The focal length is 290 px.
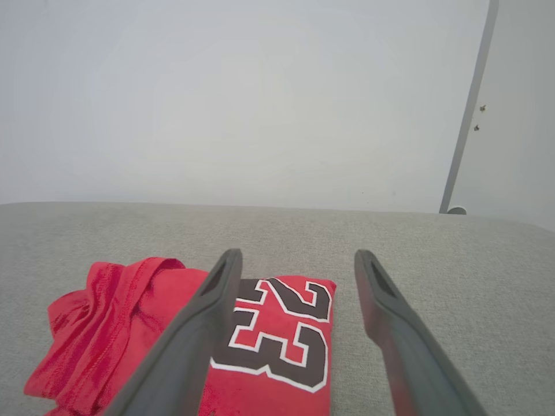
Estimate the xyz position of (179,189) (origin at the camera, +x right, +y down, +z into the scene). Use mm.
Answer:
(-225, -42, 678)

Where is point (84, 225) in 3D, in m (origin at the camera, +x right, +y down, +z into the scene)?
(-0.295, 0.027, 0.453)

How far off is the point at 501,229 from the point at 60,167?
2.922 ft

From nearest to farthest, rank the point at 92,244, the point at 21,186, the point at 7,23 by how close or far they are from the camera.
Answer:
the point at 92,244
the point at 7,23
the point at 21,186

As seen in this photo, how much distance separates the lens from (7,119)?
65.0cm

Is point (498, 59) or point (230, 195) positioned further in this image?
point (230, 195)

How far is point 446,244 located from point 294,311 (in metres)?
0.250

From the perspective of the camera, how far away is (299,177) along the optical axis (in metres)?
0.619

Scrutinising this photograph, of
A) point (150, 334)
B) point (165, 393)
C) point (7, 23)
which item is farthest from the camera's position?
point (7, 23)

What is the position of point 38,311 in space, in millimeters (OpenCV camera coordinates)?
(-244, 106, 299)

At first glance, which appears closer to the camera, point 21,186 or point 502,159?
point 502,159

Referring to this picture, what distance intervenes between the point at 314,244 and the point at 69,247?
327mm

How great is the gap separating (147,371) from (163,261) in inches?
8.54

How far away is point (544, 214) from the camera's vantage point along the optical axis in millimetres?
578

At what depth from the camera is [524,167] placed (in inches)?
21.41

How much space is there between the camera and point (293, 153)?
0.595 meters

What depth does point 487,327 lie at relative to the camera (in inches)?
9.61

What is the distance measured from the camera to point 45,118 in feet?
2.090

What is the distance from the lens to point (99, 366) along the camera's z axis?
207 millimetres

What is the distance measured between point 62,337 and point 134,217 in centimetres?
26.3

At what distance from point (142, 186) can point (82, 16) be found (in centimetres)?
34.1

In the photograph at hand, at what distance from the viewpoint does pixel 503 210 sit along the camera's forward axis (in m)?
0.593

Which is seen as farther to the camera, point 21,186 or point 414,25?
point 21,186
